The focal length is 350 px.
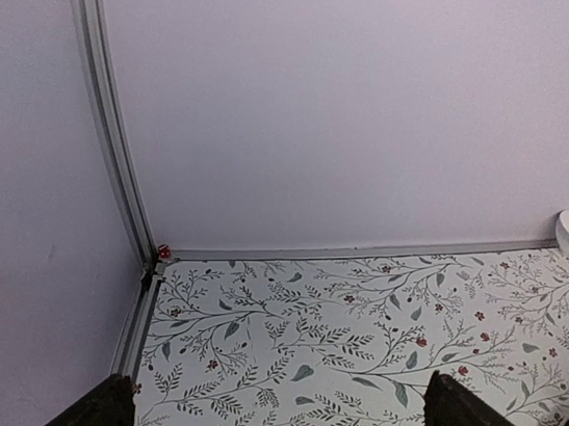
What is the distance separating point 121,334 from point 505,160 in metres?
0.693

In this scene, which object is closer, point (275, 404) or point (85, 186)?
point (275, 404)

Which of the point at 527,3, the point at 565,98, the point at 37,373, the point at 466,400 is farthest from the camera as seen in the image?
the point at 565,98

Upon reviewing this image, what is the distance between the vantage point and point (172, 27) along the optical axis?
1.305ft

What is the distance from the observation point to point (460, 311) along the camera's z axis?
1.610 feet

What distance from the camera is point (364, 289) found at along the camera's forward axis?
535 mm

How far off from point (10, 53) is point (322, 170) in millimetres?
438

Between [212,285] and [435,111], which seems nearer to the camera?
[435,111]

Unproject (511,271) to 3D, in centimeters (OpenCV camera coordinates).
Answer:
(41.5, 10.5, 55.2)

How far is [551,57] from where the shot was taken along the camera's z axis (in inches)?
16.16

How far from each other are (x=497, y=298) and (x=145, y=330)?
1.833 ft

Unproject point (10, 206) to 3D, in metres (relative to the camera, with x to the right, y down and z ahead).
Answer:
(-0.262, -0.008, 0.270)

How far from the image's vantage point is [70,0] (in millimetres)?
326

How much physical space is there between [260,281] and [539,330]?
18.33 inches

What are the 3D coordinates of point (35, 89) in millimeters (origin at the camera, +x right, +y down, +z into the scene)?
(-262, -132, 296)

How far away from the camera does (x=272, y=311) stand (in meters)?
0.502

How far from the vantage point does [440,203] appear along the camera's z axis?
0.572 m

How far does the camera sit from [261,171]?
0.531 meters

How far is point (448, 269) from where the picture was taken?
1.844 ft

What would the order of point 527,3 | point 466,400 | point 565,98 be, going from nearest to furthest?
1. point 466,400
2. point 527,3
3. point 565,98

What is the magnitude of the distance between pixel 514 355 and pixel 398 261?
0.252 m

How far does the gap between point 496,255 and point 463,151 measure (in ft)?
0.734
